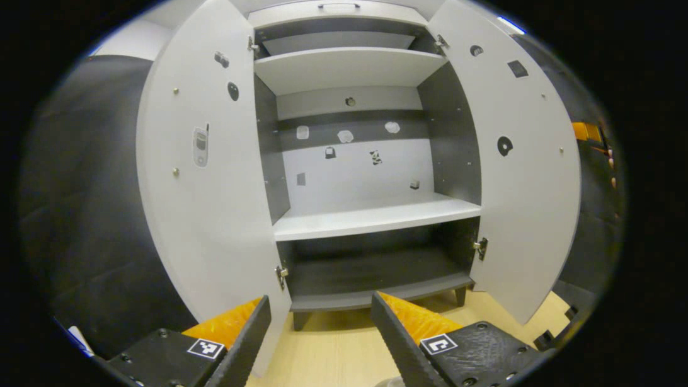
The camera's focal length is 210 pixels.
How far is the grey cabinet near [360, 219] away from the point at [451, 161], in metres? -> The distance is about 0.333 metres.
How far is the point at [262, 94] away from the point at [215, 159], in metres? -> The distance is about 0.342 metres.
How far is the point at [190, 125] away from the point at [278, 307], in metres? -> The distance is about 0.360 metres.
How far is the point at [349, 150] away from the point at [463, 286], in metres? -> The distance is about 0.535 metres.
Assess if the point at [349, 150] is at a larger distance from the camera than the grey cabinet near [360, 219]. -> yep
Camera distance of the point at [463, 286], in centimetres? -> Maybe 36.9 centimetres.
